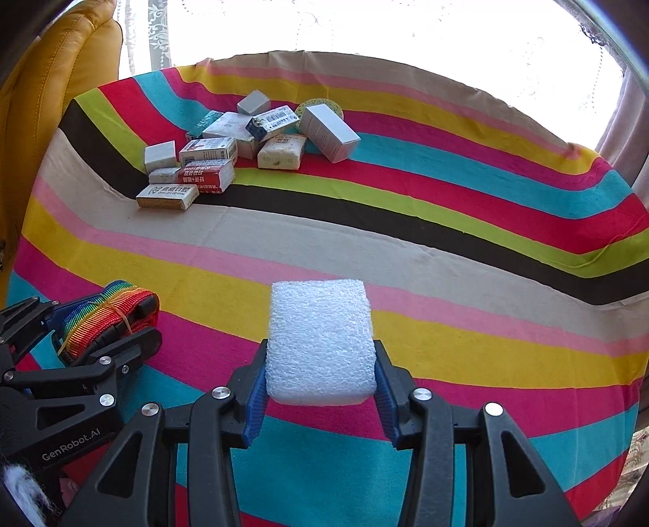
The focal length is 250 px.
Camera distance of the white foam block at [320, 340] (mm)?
approximately 92mm
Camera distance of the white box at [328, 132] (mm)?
approximately 275mm
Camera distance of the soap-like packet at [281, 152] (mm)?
approximately 266mm
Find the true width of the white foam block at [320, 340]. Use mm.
approximately 41mm
